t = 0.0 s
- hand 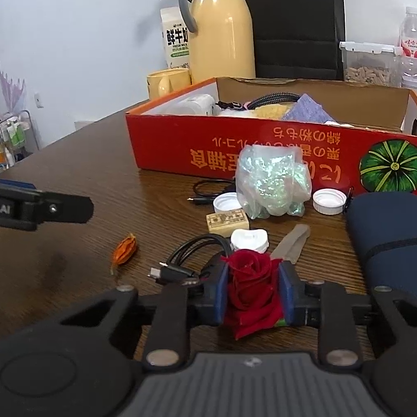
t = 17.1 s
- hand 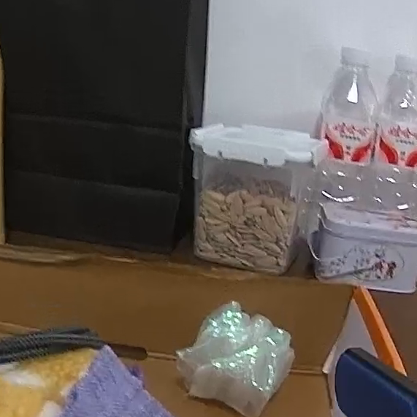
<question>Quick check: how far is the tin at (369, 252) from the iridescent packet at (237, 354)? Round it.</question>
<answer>Around 25 centimetres</answer>
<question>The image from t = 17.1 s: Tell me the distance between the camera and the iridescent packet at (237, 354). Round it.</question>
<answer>Around 29 centimetres</answer>
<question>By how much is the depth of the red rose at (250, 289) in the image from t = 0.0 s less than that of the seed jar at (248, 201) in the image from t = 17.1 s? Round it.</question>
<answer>37 centimetres</answer>
